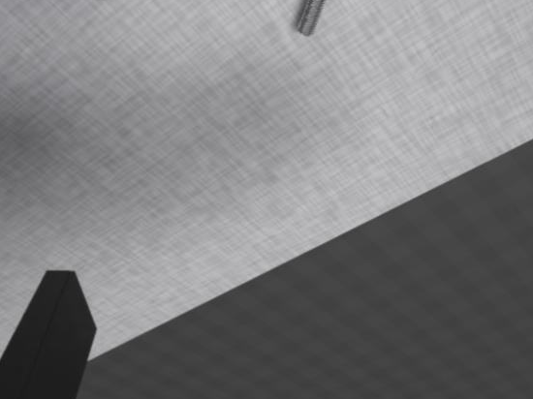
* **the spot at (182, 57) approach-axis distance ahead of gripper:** 11.5 cm
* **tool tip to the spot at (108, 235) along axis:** 11.4 cm
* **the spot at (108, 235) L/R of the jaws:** left
